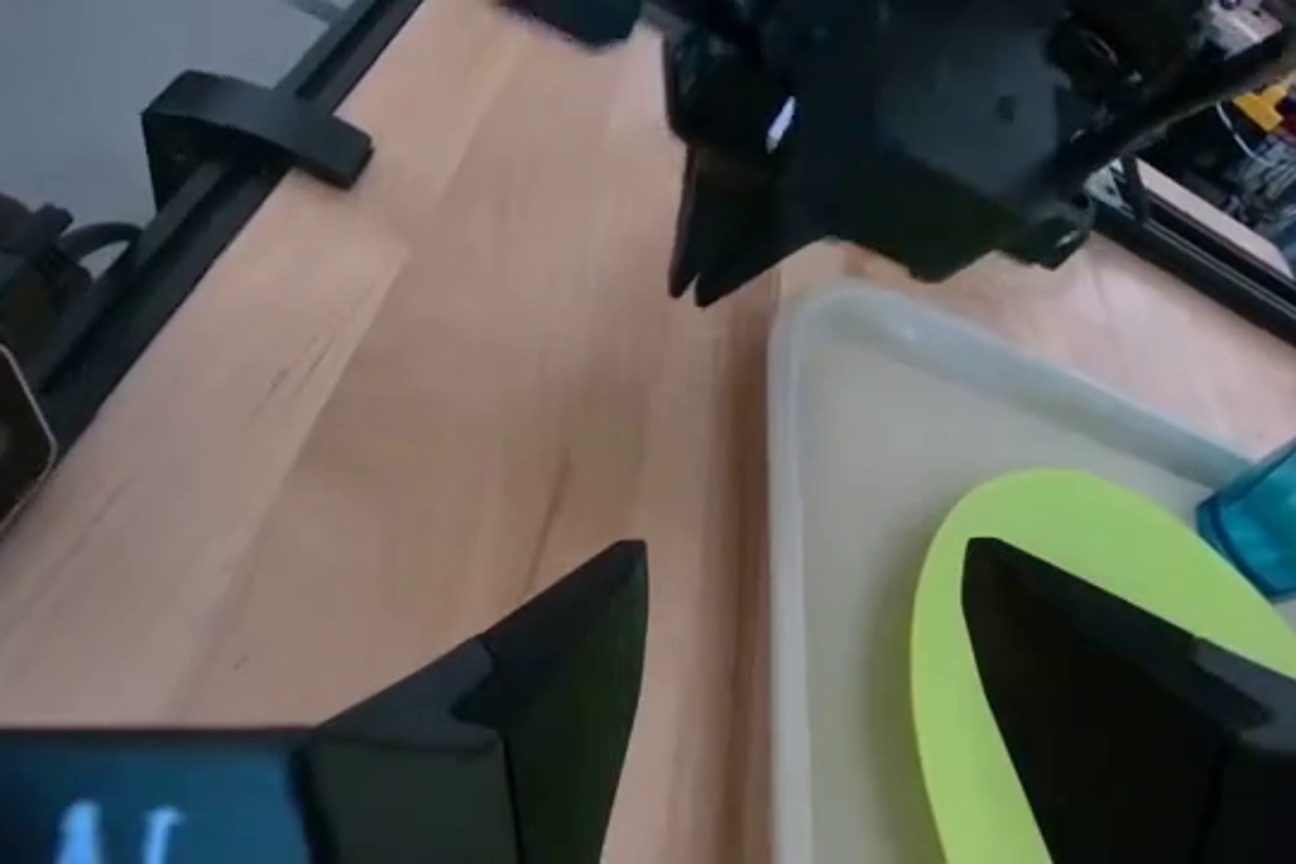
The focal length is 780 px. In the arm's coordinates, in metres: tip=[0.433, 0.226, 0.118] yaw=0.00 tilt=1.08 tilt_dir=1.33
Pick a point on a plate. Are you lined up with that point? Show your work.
Plate: at (1066, 512)
Going straight down, the gripper lands at: (580, 775)
Offset right in the image ~ 0.192 m
Offset up in the image ~ 0.125 m
Image right, in the arm's axes = (cos(yaw), sin(yaw)) = (cos(0.00), sin(0.00)) = (1.000, 0.000)
Image up, in the arm's axes = (-sin(yaw), cos(yaw)) = (0.000, 1.000)
Move = offset right * image right + offset up * image up = 0.192 * (1.000, 0.000) + 0.125 * (0.000, 1.000) = (0.192, 0.125) m
Goal = tip + move = (0.433, 0.226) + (0.192, 0.125) = (0.625, 0.351) m
Length of the move = sqrt(0.192**2 + 0.125**2) = 0.229 m
Lined up (within 0.02 m)? 0.229 >= 0.02, so no
